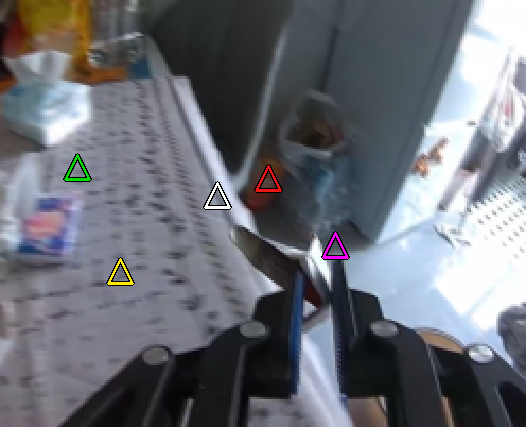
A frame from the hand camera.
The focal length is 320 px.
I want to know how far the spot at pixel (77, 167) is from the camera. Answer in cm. 31.7
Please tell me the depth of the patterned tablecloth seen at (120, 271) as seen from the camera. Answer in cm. 23.4
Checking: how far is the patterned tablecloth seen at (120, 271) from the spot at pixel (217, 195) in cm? 12.6
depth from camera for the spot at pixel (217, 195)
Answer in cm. 31.5
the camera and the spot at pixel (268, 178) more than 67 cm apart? Yes
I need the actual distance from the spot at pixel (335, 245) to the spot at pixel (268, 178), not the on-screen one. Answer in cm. 38.3
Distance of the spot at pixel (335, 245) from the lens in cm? 126.3
